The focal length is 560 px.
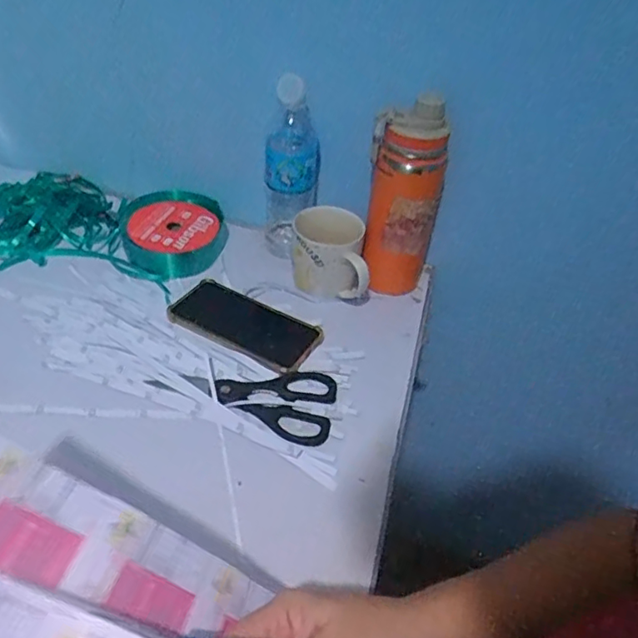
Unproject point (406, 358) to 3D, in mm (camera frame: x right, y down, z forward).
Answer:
(100, 45, 644)

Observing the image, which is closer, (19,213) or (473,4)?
(473,4)

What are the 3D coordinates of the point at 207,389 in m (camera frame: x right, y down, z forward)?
(-0.113, 0.071, 0.568)

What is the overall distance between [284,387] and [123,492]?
18.1 centimetres

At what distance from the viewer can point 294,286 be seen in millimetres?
705

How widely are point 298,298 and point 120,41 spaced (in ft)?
1.280

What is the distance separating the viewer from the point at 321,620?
1.072 feet

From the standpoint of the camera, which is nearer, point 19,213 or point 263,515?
point 263,515

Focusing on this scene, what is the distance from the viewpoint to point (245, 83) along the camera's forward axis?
66.4 cm

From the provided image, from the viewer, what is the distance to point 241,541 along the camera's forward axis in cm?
46.1

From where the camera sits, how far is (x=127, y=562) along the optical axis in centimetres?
31.6

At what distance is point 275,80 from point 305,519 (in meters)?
0.466

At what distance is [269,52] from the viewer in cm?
60.8

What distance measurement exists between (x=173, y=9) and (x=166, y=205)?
9.13 inches

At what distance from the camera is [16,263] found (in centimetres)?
69.4

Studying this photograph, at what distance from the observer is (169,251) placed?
0.682 meters

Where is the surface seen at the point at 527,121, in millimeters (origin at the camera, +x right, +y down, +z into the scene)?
(209, -199, 569)

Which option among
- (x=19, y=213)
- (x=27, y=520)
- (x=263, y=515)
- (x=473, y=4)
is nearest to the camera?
(x=27, y=520)

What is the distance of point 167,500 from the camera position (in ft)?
1.588

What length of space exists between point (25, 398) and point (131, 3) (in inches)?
18.05

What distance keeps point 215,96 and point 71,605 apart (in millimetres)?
596

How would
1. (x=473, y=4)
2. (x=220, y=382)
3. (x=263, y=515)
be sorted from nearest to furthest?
1. (x=473, y=4)
2. (x=263, y=515)
3. (x=220, y=382)

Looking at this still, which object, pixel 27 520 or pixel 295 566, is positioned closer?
pixel 27 520
